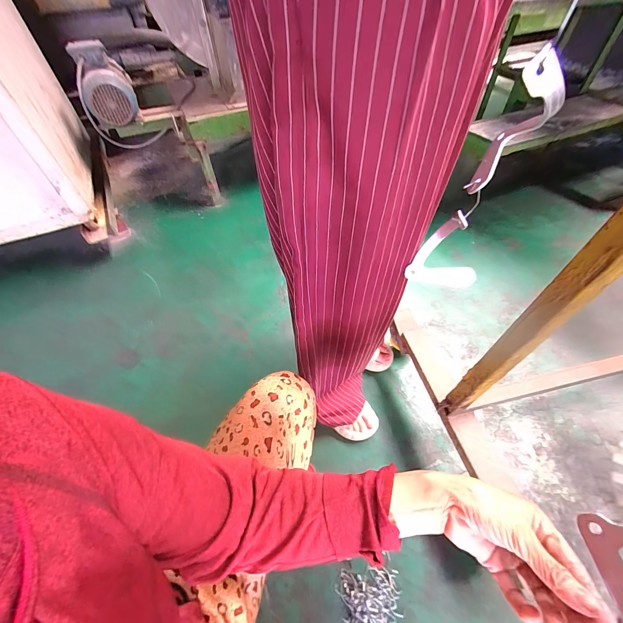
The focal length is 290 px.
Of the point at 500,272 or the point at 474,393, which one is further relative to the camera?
the point at 500,272

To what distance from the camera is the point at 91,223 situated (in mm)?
1048

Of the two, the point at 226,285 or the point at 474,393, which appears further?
the point at 226,285

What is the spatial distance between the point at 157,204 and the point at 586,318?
171.7 centimetres

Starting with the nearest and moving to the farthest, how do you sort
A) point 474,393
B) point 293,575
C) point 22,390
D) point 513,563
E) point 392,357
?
point 22,390 → point 513,563 → point 474,393 → point 293,575 → point 392,357

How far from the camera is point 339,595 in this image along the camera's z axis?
0.543 metres

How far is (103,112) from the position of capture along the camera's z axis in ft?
3.147

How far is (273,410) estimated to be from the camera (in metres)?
0.360

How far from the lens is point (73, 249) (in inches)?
46.46

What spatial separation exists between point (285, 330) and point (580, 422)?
2.612ft

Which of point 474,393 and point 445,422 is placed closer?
point 474,393

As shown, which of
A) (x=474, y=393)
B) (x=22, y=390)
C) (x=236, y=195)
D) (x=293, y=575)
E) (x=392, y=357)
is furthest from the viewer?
(x=236, y=195)

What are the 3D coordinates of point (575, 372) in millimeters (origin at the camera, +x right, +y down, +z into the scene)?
(548, 126, 607)

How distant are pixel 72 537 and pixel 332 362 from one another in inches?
15.58

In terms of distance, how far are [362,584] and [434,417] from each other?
37.6cm

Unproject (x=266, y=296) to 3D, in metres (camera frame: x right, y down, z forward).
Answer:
(-0.156, -0.052, 1.012)

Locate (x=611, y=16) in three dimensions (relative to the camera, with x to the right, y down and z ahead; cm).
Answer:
(112.0, -110.3, 109.1)

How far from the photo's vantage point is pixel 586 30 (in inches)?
45.00

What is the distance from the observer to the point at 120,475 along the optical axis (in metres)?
0.190

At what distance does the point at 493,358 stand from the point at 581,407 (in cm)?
55.9

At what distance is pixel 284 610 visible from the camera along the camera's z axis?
53.6 cm

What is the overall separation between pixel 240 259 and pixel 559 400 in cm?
108.1

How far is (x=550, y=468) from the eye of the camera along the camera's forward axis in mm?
658
